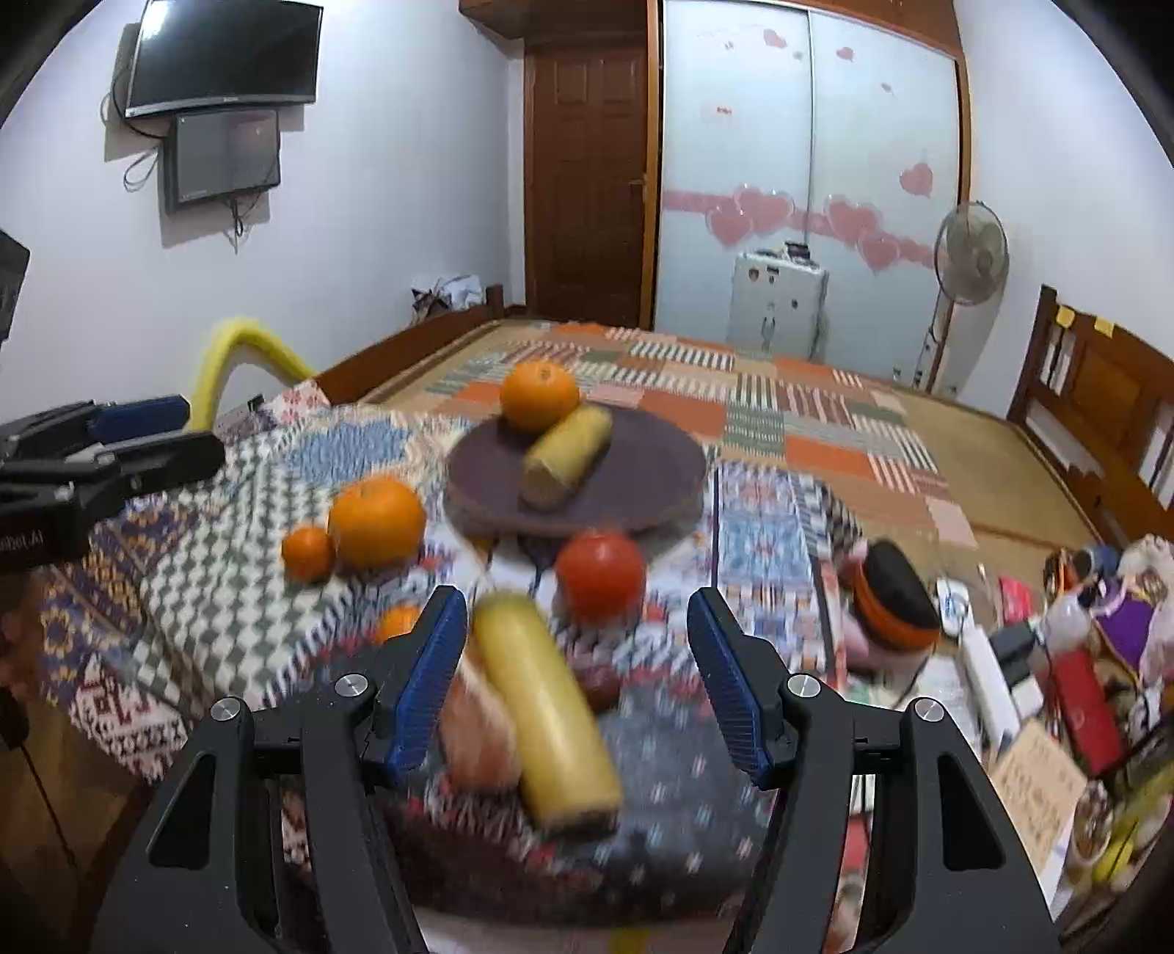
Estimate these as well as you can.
If the pale orange wedge and the tomato at column 601, row 574 swapped places, would the pale orange wedge end up closer to the camera than it is now?
no
Suppose a sound pulse were emitted from the camera. Which would it hit later, the pale orange wedge or the tomato at column 601, row 574?
the tomato
